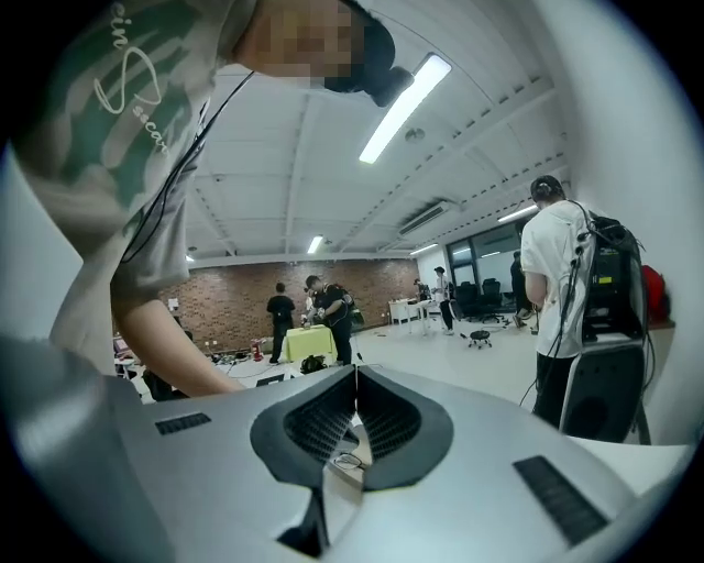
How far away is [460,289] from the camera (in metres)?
4.33

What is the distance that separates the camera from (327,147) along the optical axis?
1644 mm

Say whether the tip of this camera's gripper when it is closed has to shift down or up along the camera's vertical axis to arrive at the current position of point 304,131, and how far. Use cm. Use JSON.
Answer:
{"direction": "up", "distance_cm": 150.7}

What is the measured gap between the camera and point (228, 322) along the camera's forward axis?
3782 mm

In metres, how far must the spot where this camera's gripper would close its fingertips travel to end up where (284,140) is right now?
2.25

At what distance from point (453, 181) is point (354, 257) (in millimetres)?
3331

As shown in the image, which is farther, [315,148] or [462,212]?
[462,212]

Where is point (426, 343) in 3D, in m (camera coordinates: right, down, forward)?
(1.420, 1.186, 3.054)

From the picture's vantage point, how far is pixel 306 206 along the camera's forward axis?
9.133 ft

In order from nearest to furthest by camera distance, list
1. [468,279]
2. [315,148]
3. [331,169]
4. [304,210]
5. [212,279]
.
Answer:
[315,148], [331,169], [304,210], [212,279], [468,279]

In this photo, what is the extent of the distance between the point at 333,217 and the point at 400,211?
144.3 centimetres

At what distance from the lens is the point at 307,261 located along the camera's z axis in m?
4.83

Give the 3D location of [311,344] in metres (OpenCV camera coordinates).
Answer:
(-0.577, 0.829, 2.157)

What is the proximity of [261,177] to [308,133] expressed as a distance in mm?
1050

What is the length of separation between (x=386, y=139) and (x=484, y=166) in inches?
80.61

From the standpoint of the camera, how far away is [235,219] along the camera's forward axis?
2.67 meters

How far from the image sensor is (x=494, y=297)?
361.8 centimetres

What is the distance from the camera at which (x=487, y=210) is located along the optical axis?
10.454 ft

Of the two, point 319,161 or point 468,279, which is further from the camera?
point 468,279

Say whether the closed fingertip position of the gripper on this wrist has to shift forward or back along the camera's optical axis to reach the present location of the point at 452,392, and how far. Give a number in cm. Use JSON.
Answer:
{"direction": "back", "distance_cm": 4.1}

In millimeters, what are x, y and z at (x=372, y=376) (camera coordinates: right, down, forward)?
(10, 53, 89)

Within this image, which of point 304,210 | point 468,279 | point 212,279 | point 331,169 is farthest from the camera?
point 468,279

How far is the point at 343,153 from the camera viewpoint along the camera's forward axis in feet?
5.80

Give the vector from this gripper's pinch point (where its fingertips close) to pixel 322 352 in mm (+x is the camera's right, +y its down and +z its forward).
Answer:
(-427, 896, 2081)

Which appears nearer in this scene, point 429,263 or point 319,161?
point 319,161

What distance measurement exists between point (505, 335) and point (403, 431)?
371.3 centimetres

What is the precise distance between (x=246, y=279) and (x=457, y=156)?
521.5 cm
